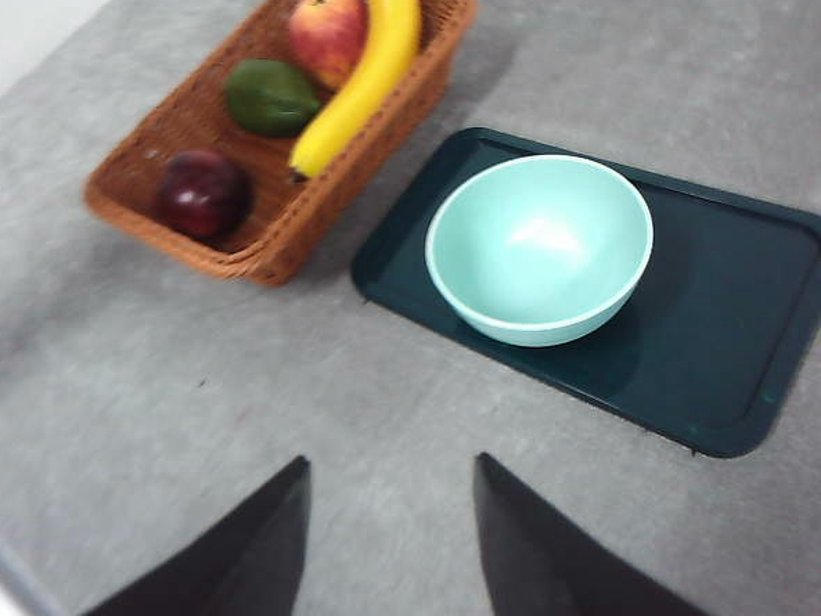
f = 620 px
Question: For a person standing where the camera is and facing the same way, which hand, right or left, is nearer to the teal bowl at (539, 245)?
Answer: right

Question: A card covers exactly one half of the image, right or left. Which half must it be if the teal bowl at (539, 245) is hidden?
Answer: right

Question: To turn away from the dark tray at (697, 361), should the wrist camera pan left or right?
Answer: left

